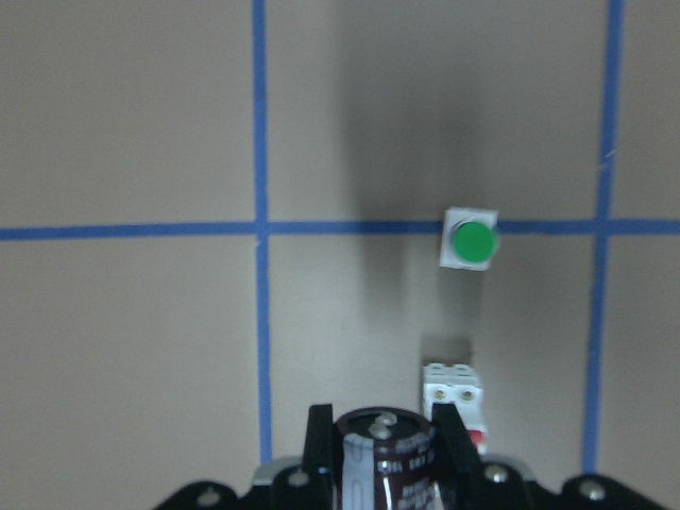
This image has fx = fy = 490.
[request] Is the green-capped push button seen at (473, 239) narrow enough for the robot's fingers, which open to 60mm? True or false?
[reply] true
[request] In camera terms, the target is the green-capped push button seen at (473, 239): what left/right, up/down and forward/back move should the white breaker seen at (447, 385) make to get there?
[reply] right by 13mm, then up by 93mm, then back by 12mm
